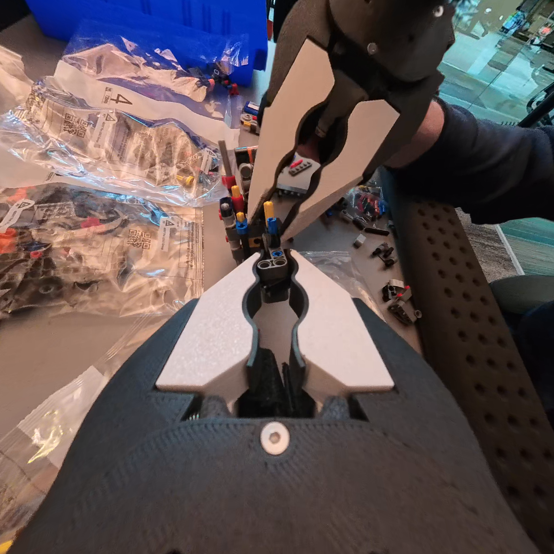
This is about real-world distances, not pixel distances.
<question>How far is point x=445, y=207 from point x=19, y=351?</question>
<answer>43.0 centimeters.</answer>
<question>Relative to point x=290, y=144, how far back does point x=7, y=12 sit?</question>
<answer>15.7 centimeters.</answer>
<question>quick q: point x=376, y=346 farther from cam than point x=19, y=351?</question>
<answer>No.</answer>
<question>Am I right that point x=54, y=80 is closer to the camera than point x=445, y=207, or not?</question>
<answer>Yes.</answer>
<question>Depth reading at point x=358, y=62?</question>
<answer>13.2 centimeters.</answer>
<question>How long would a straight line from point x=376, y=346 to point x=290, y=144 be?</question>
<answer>11.3 centimeters.</answer>
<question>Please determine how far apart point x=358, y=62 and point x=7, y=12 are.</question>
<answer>45.8 centimeters.</answer>
